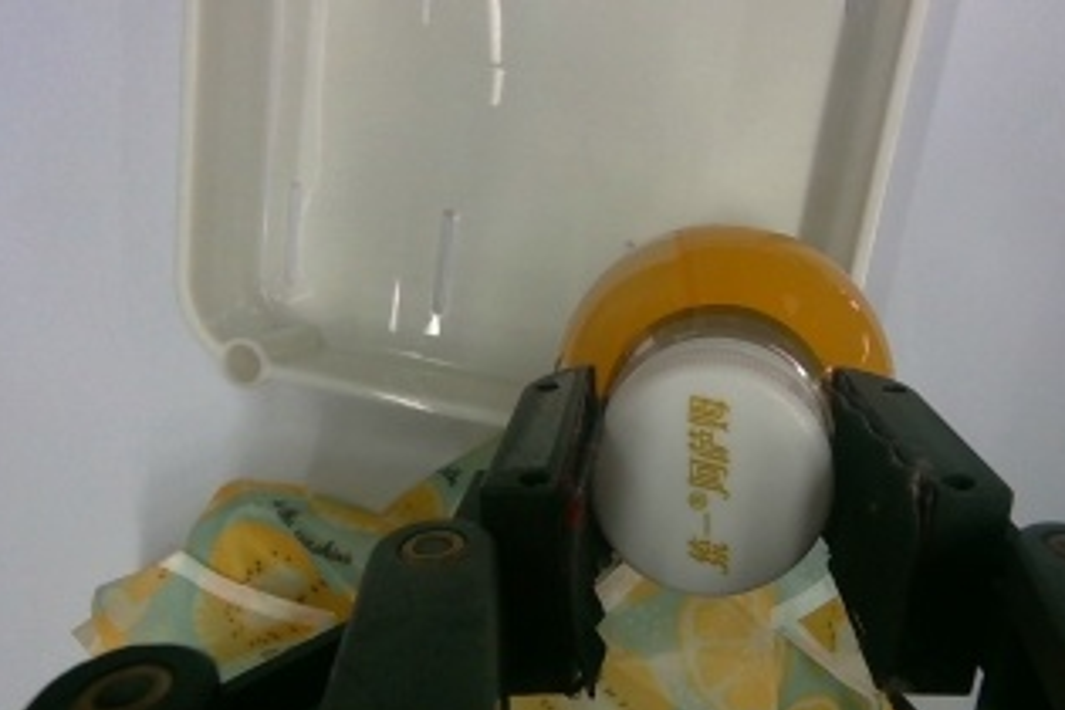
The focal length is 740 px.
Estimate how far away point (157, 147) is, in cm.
25.5
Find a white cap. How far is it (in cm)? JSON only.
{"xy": [708, 464], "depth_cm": 9.3}
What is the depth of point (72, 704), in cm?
5.6
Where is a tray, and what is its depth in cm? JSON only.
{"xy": [349, 167], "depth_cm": 24.8}
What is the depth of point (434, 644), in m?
0.061
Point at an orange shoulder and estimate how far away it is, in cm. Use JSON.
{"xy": [725, 268], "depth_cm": 12.1}
